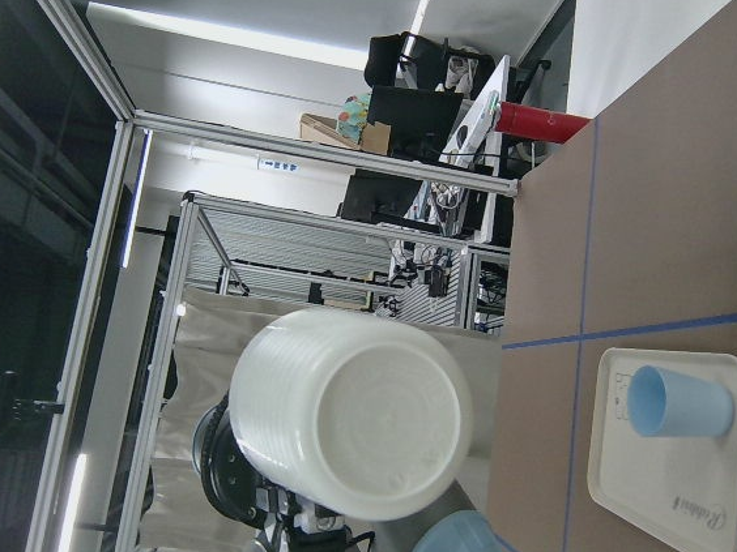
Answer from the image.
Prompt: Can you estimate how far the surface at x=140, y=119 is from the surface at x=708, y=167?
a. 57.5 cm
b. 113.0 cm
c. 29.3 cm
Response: b.

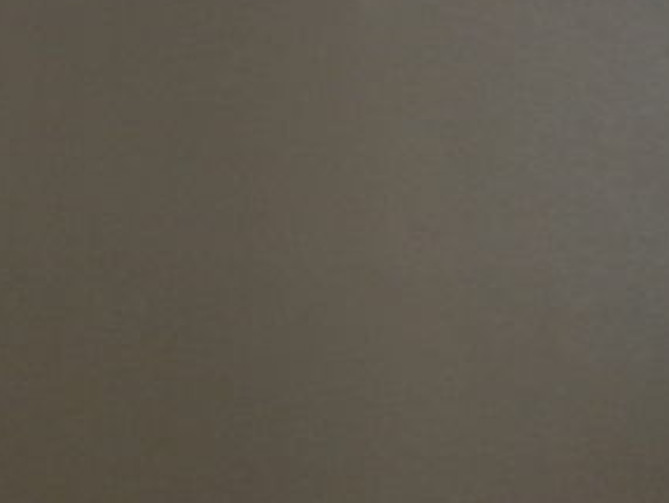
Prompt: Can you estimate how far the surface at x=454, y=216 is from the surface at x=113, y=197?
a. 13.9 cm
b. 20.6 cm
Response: a.

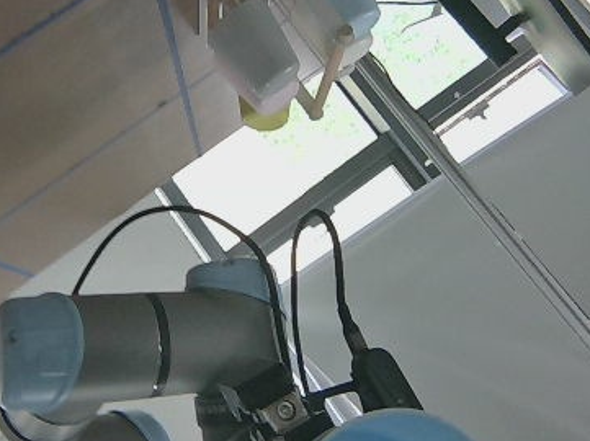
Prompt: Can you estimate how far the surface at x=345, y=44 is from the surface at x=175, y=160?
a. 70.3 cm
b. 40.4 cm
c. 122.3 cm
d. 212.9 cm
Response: a.

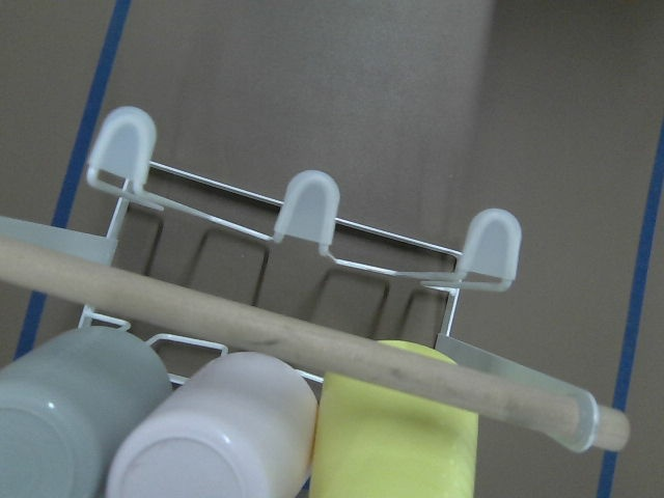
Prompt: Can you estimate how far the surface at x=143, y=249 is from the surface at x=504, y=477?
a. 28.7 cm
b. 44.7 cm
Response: a.

